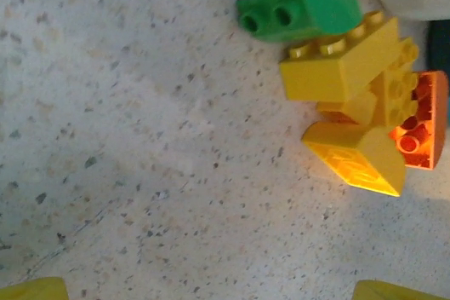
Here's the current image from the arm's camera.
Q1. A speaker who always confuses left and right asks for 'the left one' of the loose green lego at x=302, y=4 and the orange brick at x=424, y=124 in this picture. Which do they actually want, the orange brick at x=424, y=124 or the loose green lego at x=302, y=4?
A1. the orange brick

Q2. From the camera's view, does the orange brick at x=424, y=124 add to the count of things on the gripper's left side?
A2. no

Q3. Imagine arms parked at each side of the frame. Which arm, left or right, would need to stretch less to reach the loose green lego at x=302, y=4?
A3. right

